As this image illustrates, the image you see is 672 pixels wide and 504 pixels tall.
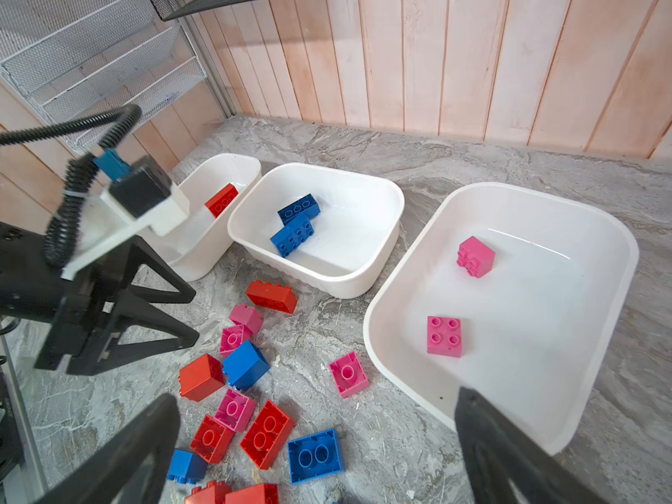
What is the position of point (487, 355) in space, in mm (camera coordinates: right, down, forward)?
(150, 97, 299)

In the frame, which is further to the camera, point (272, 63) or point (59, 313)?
point (272, 63)

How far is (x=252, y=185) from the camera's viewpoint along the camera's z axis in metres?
0.46

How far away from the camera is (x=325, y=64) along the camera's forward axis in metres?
0.58

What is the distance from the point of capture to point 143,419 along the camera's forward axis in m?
0.07

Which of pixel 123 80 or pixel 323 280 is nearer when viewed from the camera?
pixel 323 280

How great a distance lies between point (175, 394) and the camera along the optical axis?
0.35 meters

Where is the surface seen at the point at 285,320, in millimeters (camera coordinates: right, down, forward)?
(-70, 86, 376)

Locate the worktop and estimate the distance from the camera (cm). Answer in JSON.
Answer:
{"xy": [452, 148], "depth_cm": 48.9}

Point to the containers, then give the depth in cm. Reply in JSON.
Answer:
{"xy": [400, 205], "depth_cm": 35.6}

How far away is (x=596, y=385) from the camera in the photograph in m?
0.27

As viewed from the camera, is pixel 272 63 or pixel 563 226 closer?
pixel 563 226

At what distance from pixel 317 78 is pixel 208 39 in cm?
34.9

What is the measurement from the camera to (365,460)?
10.70 inches

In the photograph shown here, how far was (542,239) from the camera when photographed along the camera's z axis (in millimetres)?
341

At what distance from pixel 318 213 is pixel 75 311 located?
339 millimetres

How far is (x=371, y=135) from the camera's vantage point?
57.2 centimetres

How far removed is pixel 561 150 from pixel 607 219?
0.769ft

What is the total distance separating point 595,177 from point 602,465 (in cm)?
31.7
